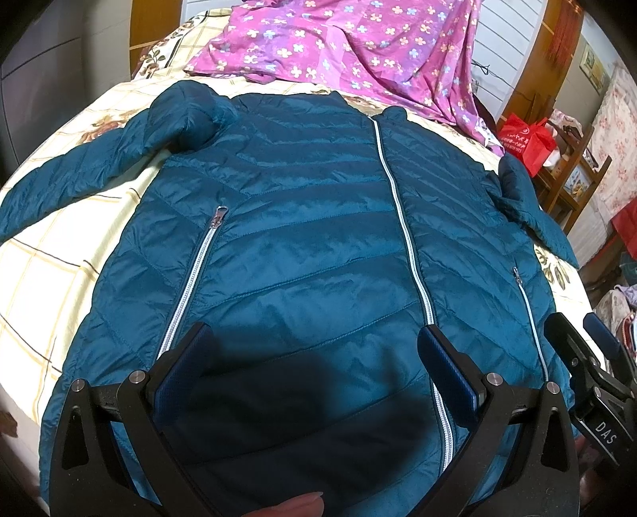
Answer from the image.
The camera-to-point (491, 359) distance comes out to 15 centimeters.
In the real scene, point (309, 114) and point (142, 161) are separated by 27 centimeters, point to point.
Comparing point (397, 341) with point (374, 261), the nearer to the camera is point (397, 341).
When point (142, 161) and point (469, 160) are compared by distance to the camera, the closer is point (142, 161).
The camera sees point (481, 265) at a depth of 22 centimeters.
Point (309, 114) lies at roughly 36 centimeters from the camera.
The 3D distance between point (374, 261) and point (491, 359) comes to 13 centimeters.
